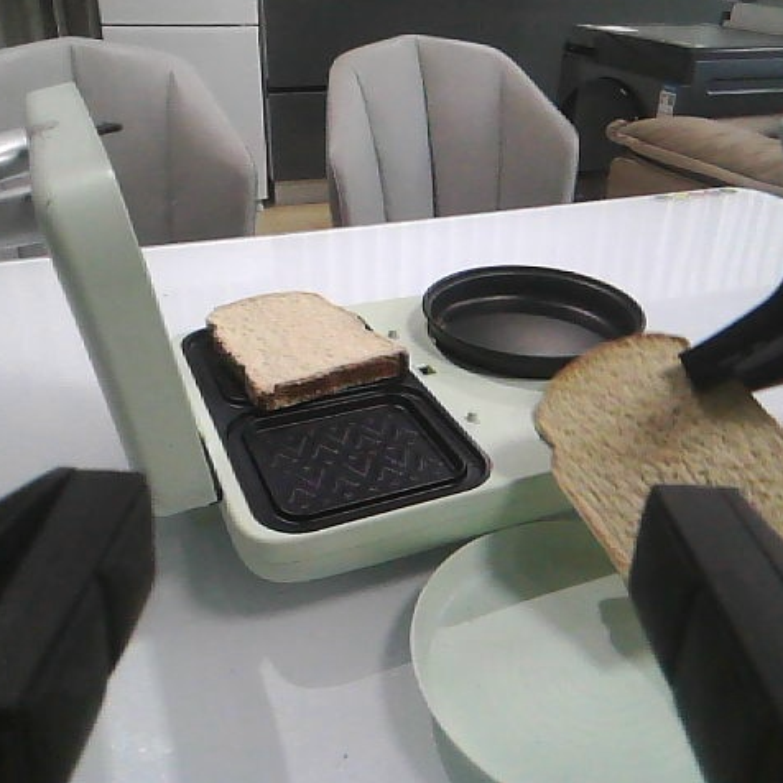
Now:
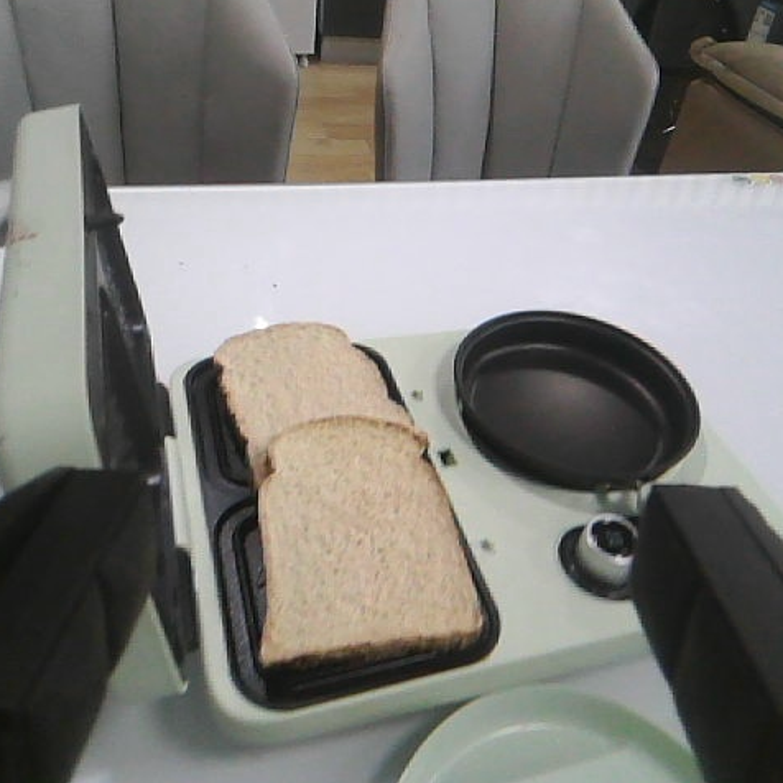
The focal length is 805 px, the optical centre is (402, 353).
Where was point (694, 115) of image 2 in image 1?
[620, 185]
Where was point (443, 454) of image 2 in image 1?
[422, 369]
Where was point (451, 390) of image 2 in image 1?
[424, 330]
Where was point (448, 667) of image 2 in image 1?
[447, 493]
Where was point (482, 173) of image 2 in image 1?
hidden
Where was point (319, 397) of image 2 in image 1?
[305, 334]
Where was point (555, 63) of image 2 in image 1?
[484, 139]
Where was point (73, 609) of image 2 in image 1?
on the gripper
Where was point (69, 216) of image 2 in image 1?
[83, 111]
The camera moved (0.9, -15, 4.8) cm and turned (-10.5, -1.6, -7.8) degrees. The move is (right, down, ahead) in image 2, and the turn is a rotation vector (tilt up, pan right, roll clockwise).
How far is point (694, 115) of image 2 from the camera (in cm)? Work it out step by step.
Match in image 1: (620, 185)
Lens distortion: small
With the camera's turn undone = (620, 185) rotated by (10.5, 1.6, 7.8) degrees = (690, 57)
Shift in y = 57 - 115 = -58 px
Pixels from centre = 57 - 353 = -296 px
Depth = (focal length * move down - pixels from centre * move ahead) / shift = (805 * (-15) - (-296) * 4.8) / (-58) = (-12075 - (-1420.8)) / (-58) = -10654.2 / (-58) = 183.7 cm
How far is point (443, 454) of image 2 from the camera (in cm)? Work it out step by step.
Match in image 1: (422, 369)
Lens distortion: small
With the camera's turn undone = (422, 369) rotated by (10.5, 1.6, 7.8) degrees = (453, 225)
Shift in y = 225 - 454 = -229 px
Pixels from centre = 225 - 353 = -128 px
Depth = (focal length * move down - pixels from centre * move ahead) / shift = (805 * (-15) - (-128) * 4.8) / (-229) = (-12075 - (-614.4)) / (-229) = -11460.6 / (-229) = 50.0 cm
